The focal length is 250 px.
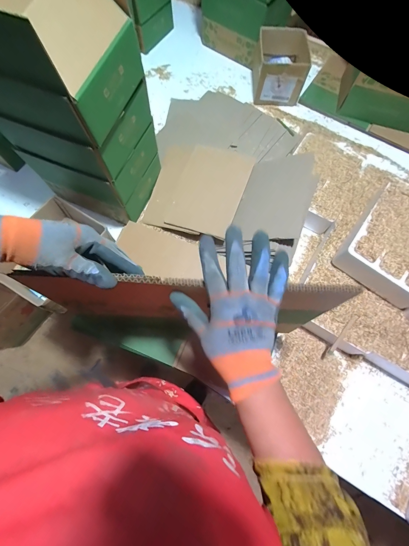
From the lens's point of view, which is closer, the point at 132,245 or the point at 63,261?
the point at 63,261

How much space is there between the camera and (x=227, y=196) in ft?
2.139

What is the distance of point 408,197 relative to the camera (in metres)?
0.553

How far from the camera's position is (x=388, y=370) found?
0.530 metres

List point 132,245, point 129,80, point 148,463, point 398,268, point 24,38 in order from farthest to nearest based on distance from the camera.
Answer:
point 132,245 > point 398,268 > point 129,80 > point 24,38 > point 148,463

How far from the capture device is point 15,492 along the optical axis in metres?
0.151

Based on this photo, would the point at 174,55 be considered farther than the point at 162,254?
Yes

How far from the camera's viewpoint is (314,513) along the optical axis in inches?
9.11

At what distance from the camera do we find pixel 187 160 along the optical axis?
0.692 m

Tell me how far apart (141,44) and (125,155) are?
647 mm

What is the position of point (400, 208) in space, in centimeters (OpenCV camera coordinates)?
(42.6, -14.1, 54.4)

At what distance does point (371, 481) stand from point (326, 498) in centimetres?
42.3

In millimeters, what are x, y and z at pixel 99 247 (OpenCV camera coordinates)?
(-127, -31, 302)

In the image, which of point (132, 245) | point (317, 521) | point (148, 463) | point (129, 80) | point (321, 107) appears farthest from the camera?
point (321, 107)

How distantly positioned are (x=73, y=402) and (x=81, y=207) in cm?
57.1

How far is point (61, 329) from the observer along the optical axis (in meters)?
1.322

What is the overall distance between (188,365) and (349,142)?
0.828 meters

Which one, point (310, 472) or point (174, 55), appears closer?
point (310, 472)

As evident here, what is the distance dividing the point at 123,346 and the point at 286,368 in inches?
14.41

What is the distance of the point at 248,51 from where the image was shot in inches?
32.94

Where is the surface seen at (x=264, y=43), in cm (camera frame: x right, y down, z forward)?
(18.7, -71.7, 78.2)

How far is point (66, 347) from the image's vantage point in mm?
1324

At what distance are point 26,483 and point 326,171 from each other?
781mm
